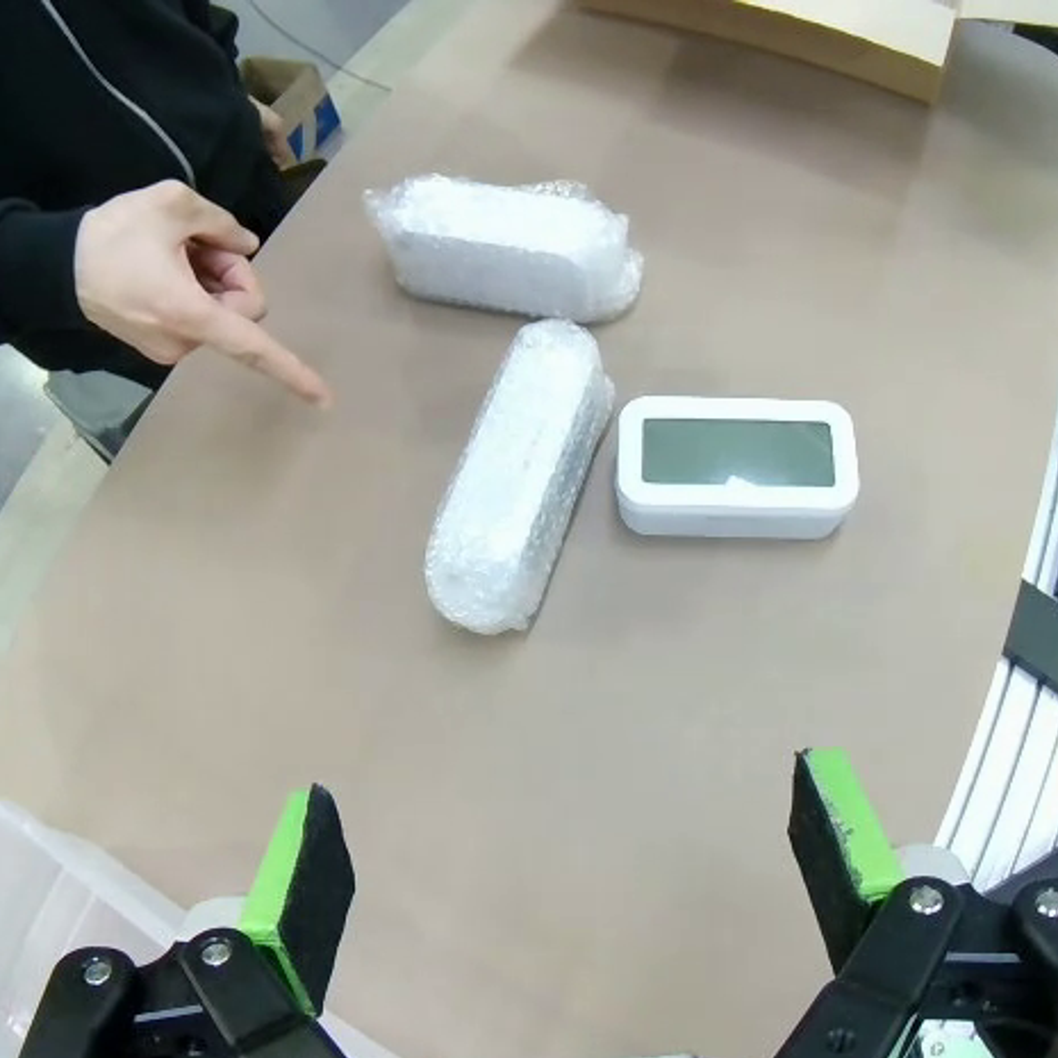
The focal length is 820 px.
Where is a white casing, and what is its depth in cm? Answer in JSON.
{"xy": [738, 510], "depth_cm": 43.9}
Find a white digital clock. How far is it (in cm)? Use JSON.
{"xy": [717, 467], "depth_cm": 44.5}
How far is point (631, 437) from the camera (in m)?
0.457
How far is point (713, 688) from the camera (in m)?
0.451
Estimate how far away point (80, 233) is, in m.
0.372
